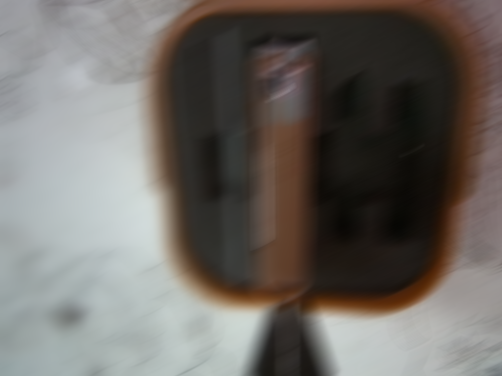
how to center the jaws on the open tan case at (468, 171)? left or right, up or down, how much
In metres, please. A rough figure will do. About 0.06 meters to the right and 0.04 meters up.
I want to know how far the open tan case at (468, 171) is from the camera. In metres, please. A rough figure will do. Approximately 0.10 meters.
